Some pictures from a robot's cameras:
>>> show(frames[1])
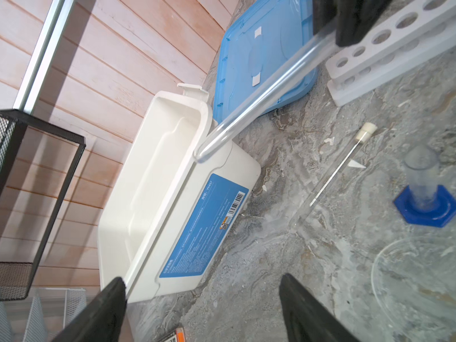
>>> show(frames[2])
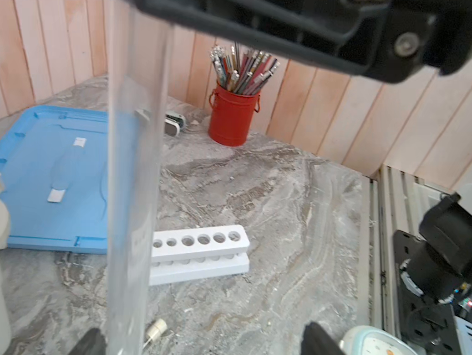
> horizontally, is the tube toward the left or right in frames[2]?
Left.
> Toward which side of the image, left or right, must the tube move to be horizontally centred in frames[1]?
Left.
